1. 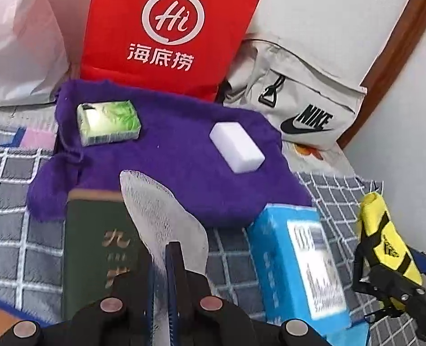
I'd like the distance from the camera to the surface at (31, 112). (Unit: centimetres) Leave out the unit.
31.6

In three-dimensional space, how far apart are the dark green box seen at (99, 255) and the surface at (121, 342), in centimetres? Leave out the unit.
14.0

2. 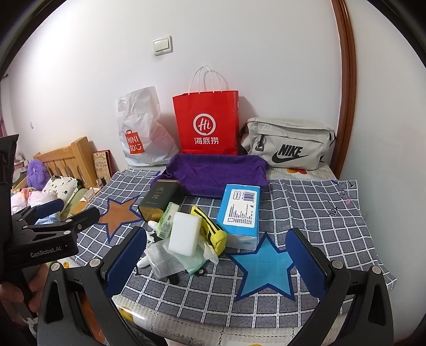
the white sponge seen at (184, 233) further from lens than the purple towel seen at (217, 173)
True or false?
False

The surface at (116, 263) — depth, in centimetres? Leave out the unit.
6.5

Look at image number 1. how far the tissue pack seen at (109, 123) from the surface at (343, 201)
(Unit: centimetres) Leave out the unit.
45.2

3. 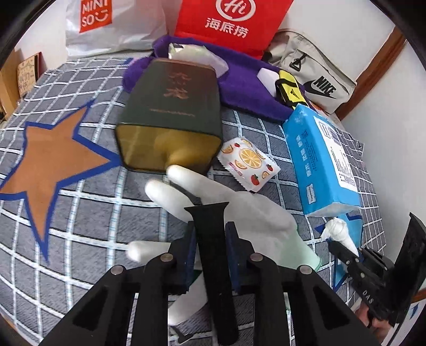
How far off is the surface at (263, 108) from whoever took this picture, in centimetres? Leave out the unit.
21.5

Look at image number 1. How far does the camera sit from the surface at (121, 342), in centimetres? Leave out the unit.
5.8

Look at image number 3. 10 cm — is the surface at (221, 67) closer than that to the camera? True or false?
False

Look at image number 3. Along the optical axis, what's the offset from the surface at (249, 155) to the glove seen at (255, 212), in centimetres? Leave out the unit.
-4.5

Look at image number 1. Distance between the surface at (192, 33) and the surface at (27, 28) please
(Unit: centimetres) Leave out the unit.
22.0

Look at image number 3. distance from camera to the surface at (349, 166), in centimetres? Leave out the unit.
17.6

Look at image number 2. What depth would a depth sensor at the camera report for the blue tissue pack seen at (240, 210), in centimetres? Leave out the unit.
35.2

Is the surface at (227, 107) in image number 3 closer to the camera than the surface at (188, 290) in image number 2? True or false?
True

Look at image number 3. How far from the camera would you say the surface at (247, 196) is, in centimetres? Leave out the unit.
14.4

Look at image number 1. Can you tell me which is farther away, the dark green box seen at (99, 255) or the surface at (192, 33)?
surface at (192, 33)

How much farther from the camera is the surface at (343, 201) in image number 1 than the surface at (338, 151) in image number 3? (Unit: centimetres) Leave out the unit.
33.9

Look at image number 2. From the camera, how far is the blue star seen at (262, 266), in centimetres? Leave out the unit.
28.9

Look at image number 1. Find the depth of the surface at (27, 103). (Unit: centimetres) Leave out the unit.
30.5

